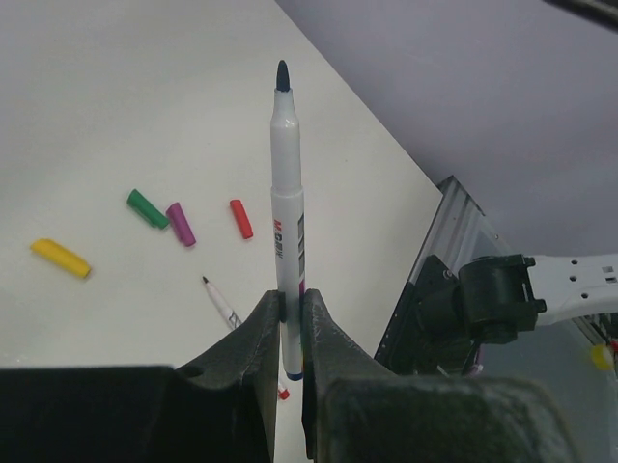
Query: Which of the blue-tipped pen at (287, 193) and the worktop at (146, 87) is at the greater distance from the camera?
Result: The worktop
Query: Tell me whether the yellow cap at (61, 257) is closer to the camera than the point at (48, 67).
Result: Yep
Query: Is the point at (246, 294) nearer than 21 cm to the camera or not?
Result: Nope
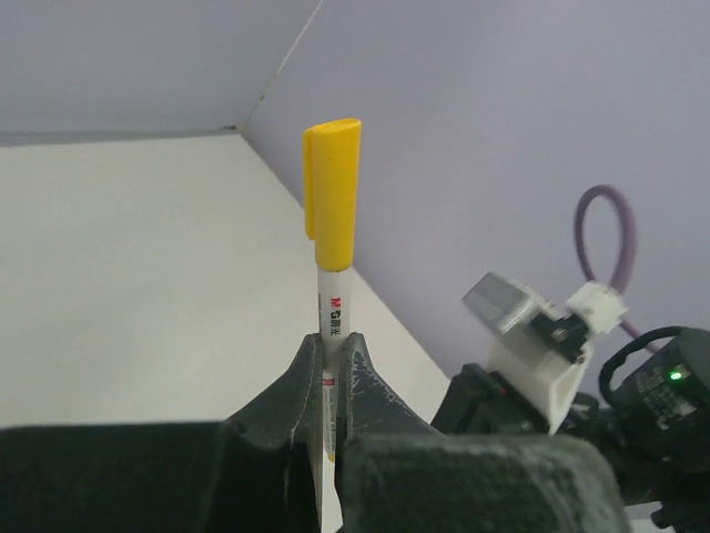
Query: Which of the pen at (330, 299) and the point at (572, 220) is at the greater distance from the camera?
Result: The point at (572, 220)
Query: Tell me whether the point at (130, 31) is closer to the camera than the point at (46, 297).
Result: Nope
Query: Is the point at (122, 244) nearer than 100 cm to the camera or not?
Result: Yep
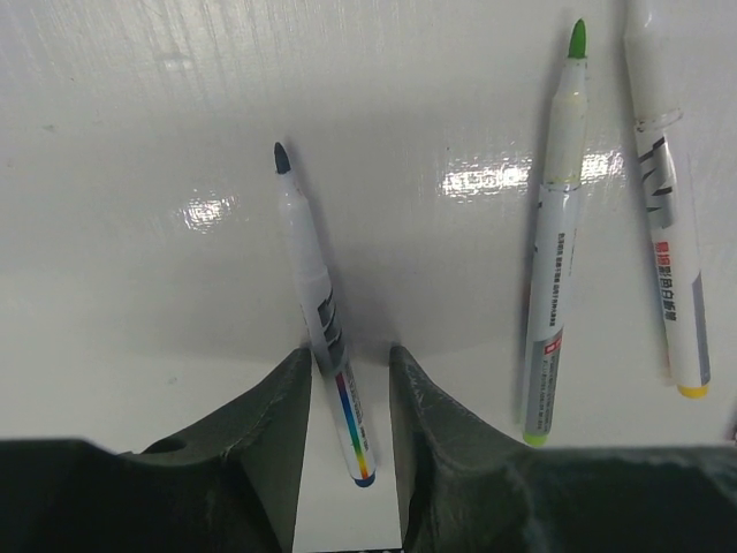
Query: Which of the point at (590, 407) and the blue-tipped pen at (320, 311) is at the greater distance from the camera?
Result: The point at (590, 407)
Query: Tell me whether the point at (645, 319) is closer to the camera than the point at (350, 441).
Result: Yep
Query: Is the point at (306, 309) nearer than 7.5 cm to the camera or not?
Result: Nope
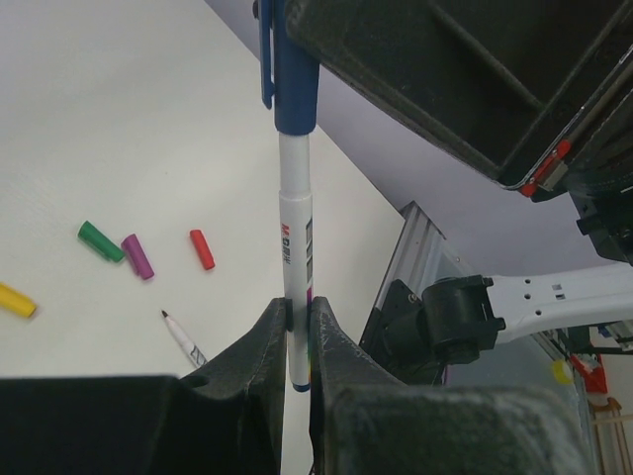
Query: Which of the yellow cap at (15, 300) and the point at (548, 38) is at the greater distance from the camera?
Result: The yellow cap at (15, 300)
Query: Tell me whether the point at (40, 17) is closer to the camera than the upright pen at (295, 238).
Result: Nope
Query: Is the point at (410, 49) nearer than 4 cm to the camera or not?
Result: Nope
